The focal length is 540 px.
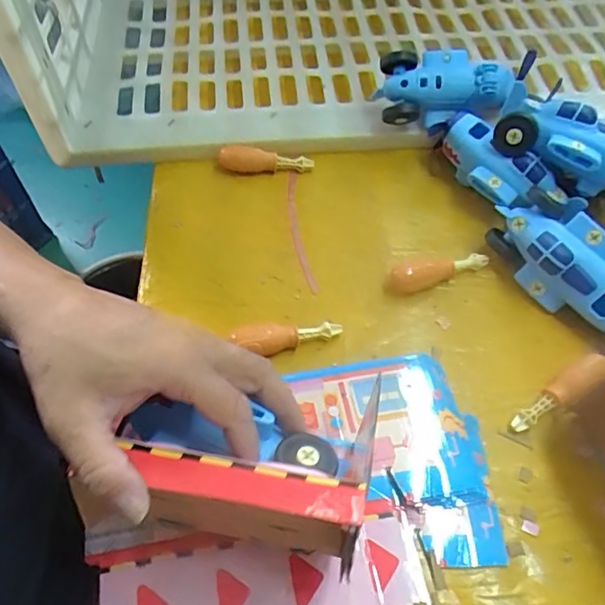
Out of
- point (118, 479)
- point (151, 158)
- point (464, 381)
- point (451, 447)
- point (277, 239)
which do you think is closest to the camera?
point (118, 479)

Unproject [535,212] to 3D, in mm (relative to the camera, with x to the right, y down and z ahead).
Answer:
(205, -79, 484)

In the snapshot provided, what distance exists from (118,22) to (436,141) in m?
0.44

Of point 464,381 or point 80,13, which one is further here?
point 80,13

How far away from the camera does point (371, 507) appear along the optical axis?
1.221 feet

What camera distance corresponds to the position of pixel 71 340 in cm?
26.9

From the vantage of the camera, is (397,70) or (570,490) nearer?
(570,490)

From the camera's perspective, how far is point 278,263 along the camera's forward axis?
50.0 cm

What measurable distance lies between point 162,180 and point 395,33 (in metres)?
0.36

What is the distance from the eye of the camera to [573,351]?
0.45 meters

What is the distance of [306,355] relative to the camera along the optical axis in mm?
460

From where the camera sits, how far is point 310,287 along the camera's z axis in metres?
0.49

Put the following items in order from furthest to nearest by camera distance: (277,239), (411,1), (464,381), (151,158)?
(411,1), (151,158), (277,239), (464,381)

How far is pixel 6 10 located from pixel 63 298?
0.976ft

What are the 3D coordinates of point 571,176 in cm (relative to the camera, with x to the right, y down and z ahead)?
(24.6, -11.5, 50.4)

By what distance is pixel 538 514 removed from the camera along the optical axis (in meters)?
0.39

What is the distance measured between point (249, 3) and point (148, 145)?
0.947 feet

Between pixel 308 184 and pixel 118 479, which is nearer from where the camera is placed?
pixel 118 479

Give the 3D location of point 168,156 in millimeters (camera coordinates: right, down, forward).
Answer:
(-140, -152, 564)

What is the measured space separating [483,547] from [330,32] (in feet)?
2.01

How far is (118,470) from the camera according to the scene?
0.833 feet

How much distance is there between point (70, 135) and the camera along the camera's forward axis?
54.4 cm

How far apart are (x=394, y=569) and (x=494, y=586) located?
0.231ft
